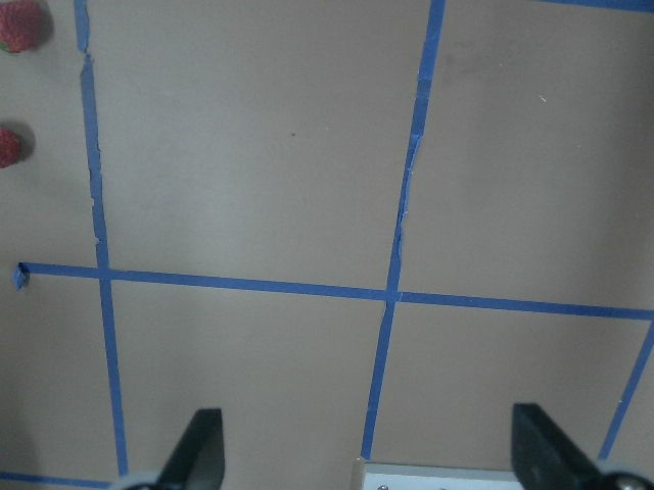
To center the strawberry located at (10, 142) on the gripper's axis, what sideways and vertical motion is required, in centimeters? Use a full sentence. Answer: To line the gripper up with the strawberry located at (10, 142) in its own frame, it should move 24.5 cm left and 11.4 cm up.
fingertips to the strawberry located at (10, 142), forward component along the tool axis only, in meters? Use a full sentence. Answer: The approach depth from the fingertips to the strawberry located at (10, 142) is about 0.193 m.
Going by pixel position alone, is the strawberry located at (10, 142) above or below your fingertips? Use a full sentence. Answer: In the image, the strawberry located at (10, 142) is above the fingertips.
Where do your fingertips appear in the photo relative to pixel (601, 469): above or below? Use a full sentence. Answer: In the photo, the fingertips are above pixel (601, 469).
